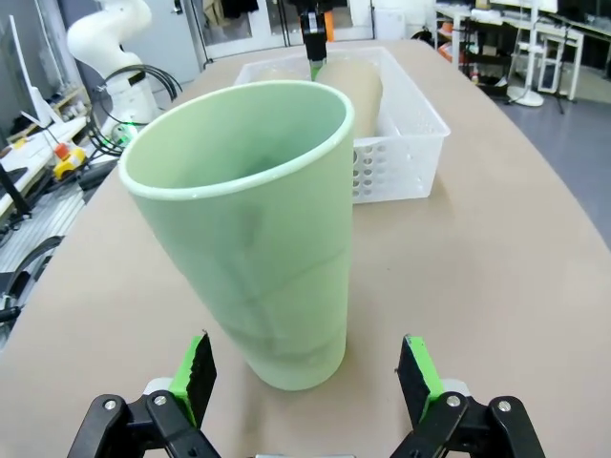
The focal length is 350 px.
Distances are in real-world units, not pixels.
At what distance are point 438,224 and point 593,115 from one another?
127.29 inches

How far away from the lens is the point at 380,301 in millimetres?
246

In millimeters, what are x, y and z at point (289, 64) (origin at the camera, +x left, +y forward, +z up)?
(25, 466, 262)

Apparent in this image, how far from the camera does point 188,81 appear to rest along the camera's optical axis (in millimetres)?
3726

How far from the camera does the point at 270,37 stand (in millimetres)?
3475

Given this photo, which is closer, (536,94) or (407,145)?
(407,145)

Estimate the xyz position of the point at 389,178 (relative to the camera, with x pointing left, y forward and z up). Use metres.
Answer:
(-0.073, 0.299, 0.056)

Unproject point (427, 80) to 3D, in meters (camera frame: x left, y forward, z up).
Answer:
(-0.216, 0.550, 0.289)

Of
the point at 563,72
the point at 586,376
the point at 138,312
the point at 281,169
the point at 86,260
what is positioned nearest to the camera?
the point at 281,169

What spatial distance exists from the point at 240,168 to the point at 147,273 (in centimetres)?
18.9

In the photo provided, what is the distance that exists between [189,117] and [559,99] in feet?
11.46

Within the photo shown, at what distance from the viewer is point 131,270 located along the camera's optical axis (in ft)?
0.99

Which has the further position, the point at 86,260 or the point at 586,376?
the point at 86,260

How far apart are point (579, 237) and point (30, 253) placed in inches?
33.87

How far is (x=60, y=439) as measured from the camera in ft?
0.60

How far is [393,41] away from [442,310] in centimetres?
81.7

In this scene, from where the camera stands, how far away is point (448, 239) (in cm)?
27.9

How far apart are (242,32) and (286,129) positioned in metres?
4.09

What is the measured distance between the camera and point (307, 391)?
20.4 centimetres

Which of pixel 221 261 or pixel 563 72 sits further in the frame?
pixel 563 72

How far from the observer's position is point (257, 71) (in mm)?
468

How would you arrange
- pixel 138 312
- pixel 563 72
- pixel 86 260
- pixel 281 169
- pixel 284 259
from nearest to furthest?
pixel 281 169, pixel 284 259, pixel 138 312, pixel 86 260, pixel 563 72

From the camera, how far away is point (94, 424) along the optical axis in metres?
0.08
